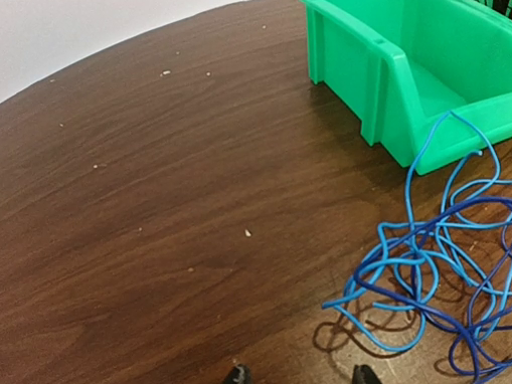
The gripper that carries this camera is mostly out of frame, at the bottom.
Operator question: how far should I jog the arm left/right and up/down to center on the green plastic end bin at 487,61 in cm? Use signs: + is right and up.
(+14.1, +9.8)
How far must the end effector move forward until its tips are level with the green plastic end bin at 487,61 in cm?
17.7
